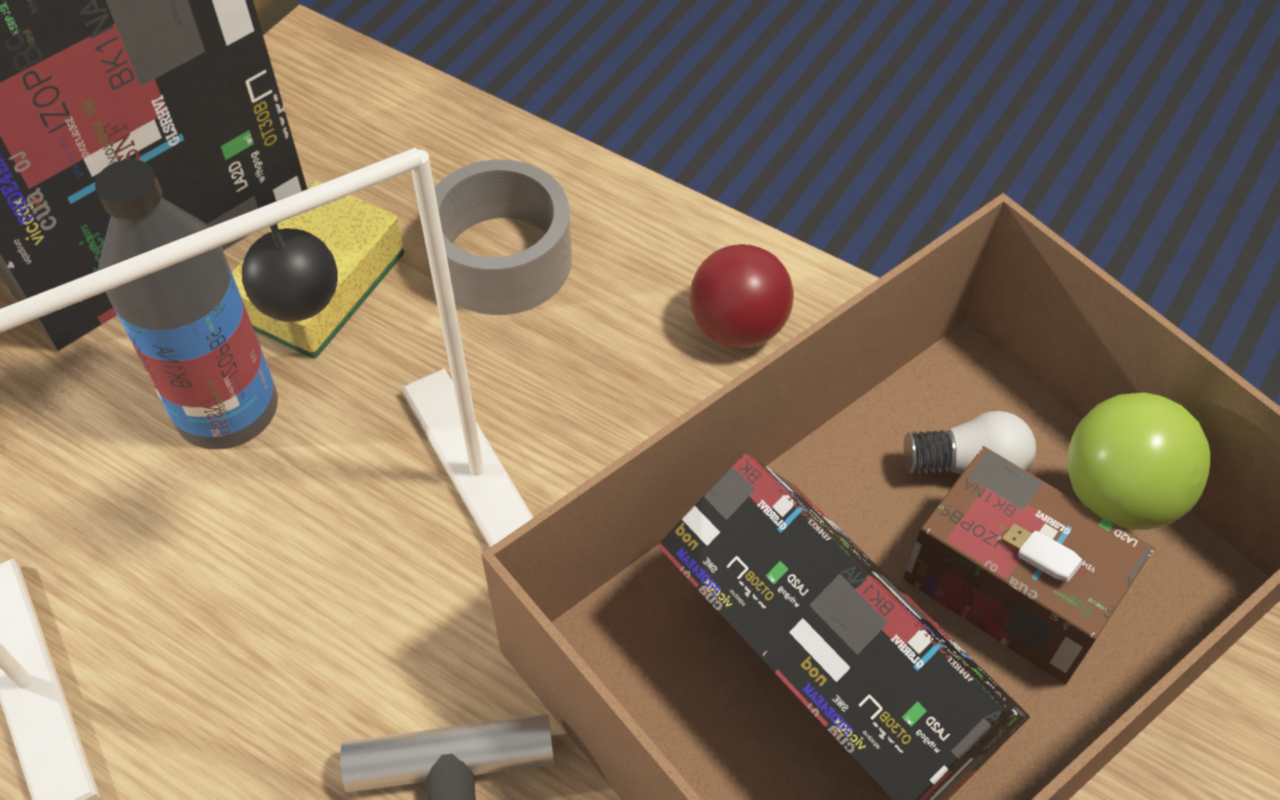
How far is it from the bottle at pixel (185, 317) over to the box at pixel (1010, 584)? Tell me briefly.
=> About 468 millimeters, straight-line.
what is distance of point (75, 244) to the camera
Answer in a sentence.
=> Its depth is about 851 millimeters.
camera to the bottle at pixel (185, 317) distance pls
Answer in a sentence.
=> That's 751 millimeters.
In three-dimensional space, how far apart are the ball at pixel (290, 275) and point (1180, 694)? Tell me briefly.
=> ~530 millimeters
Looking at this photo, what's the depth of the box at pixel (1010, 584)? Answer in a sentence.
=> The depth is 733 millimeters.
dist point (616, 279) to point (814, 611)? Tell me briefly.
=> Somewhere around 330 millimeters.
